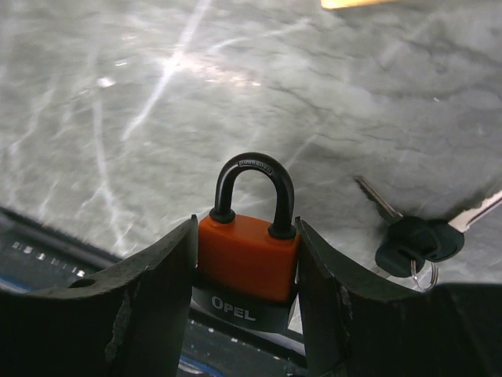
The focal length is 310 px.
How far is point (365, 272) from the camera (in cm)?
8.4
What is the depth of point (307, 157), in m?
0.156
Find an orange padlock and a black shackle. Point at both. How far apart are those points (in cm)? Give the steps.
Orange padlock: at (246, 266), depth ≈ 12.0 cm
Black shackle: at (260, 162), depth ≈ 11.6 cm
Difference in the image plane ≈ 4.0 cm
Depth difference = 12.0 − 11.6 = 0.4 cm
Total distance = √(difference in the image plane² + depth difference²) = √(4.0² + 0.4²) = 4.0 cm
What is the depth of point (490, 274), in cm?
16.4
